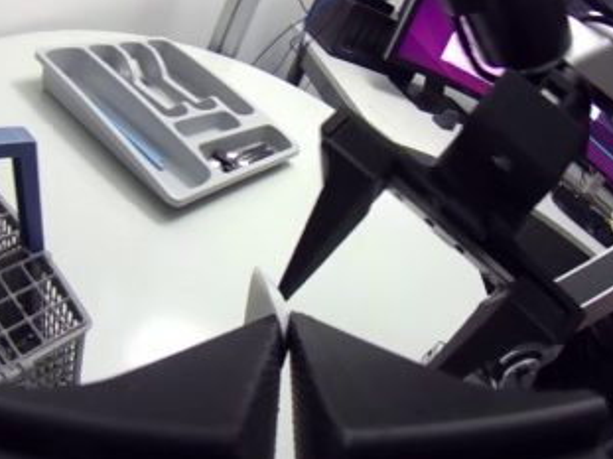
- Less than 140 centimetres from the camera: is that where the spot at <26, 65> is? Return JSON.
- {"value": true}
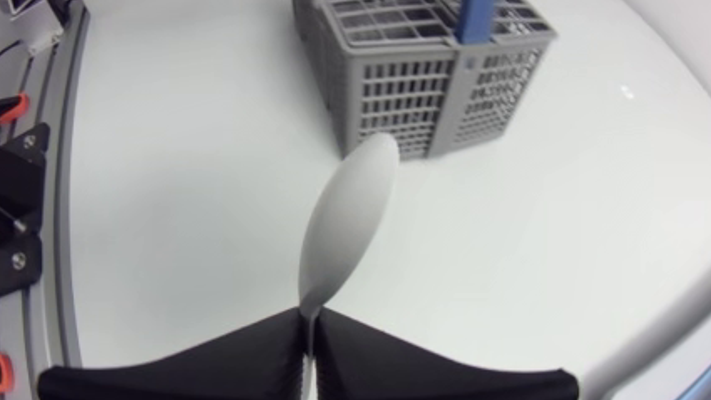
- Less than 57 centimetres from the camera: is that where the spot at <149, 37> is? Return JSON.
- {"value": true}
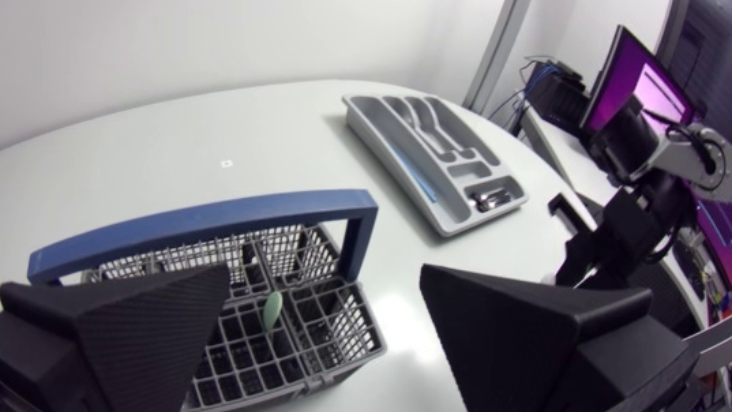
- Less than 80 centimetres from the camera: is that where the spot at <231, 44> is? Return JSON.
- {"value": true}
